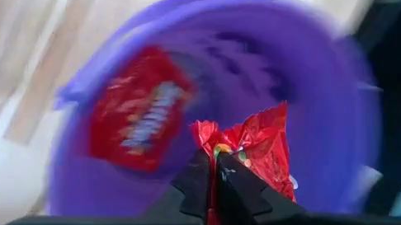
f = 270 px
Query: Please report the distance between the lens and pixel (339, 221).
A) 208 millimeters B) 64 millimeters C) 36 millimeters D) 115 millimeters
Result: C
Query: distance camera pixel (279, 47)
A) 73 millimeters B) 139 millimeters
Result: B
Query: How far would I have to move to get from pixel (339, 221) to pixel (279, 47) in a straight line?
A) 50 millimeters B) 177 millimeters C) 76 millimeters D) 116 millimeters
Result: D
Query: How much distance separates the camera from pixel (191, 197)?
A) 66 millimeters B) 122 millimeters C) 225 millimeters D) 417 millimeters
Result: A
